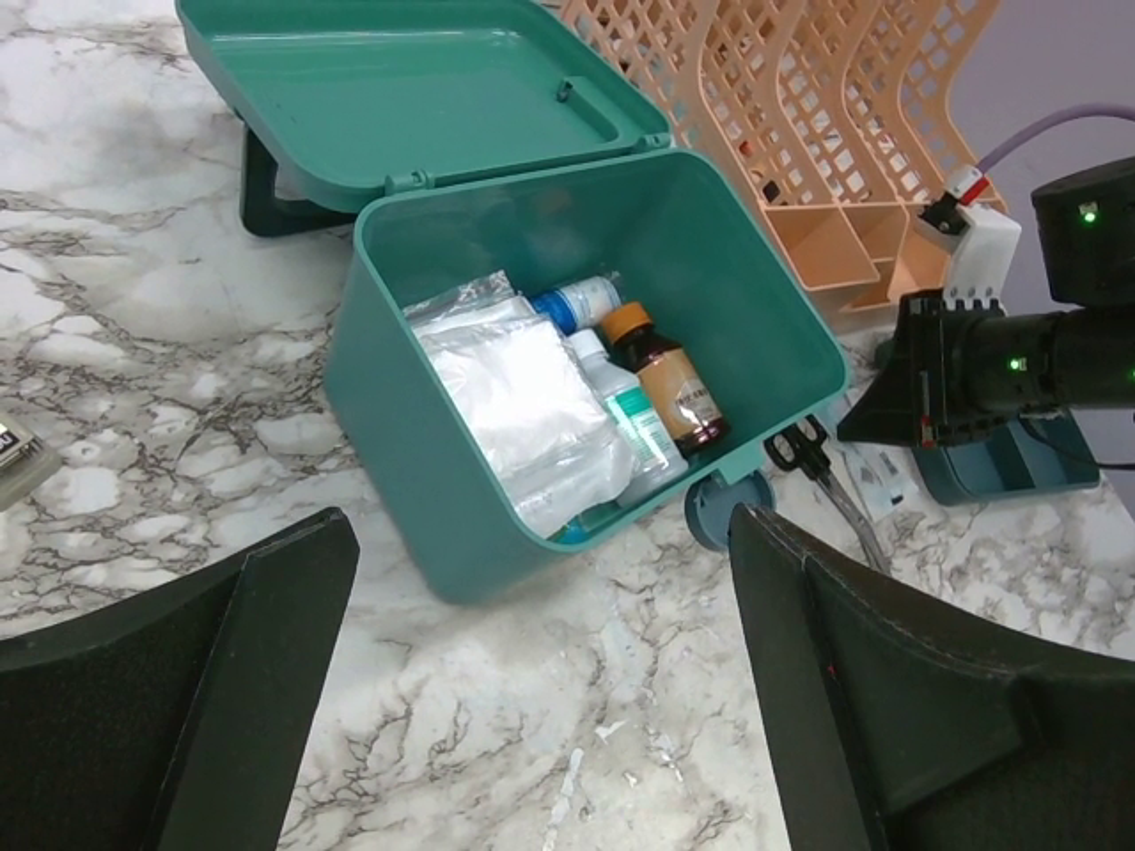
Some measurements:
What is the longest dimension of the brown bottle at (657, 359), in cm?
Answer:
Around 10 centimeters.
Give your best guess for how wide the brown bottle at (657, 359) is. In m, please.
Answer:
Around 0.03 meters.
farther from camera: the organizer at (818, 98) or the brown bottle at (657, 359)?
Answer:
The organizer.
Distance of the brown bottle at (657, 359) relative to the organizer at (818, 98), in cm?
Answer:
Around 32 centimeters.
